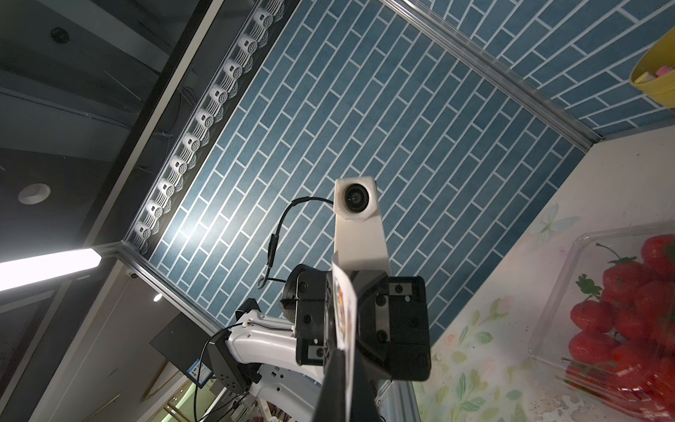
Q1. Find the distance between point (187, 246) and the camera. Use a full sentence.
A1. In this image, the depth of point (187, 246) is roughly 794 millimetres.

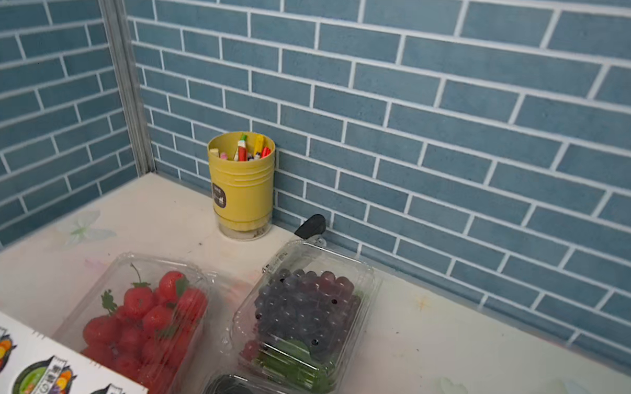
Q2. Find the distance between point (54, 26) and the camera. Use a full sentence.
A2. In this image, the depth of point (54, 26) is roughly 604 millimetres.

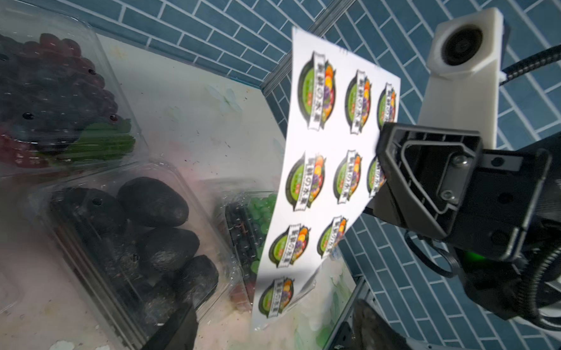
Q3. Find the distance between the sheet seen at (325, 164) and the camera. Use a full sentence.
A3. In this image, the depth of the sheet seen at (325, 164) is roughly 86 millimetres.

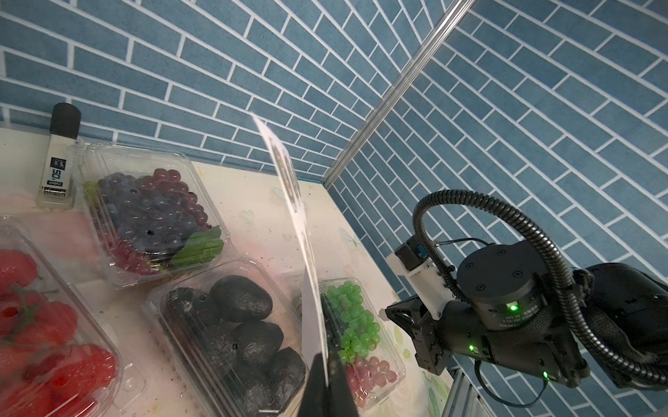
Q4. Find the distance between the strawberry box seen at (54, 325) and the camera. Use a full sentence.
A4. In this image, the depth of the strawberry box seen at (54, 325) is roughly 202 millimetres.

